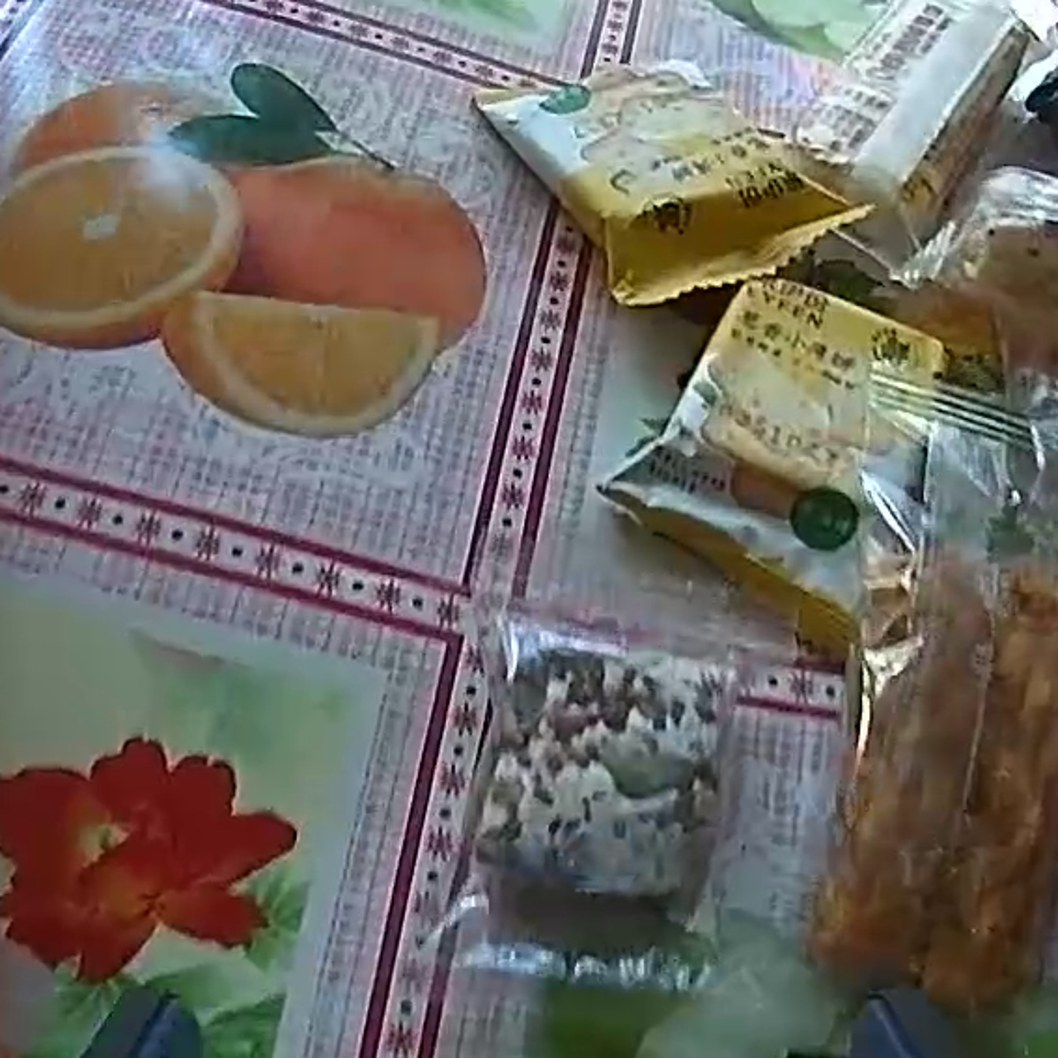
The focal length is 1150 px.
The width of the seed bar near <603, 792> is 3 cm.
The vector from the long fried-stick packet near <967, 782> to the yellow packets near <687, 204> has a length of 10 cm.
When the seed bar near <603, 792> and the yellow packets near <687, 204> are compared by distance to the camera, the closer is the seed bar.
